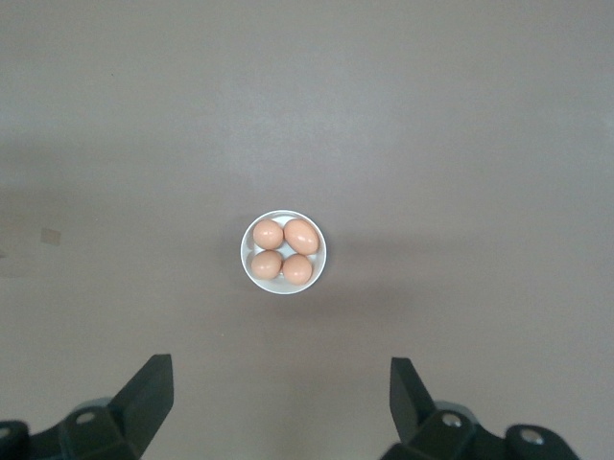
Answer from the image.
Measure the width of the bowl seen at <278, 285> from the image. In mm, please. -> 120 mm
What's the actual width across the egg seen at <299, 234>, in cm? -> 5.6 cm
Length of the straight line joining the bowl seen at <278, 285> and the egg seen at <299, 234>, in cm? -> 8.0 cm
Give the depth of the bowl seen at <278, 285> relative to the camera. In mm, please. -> 530 mm
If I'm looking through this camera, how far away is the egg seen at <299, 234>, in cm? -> 51.4 cm
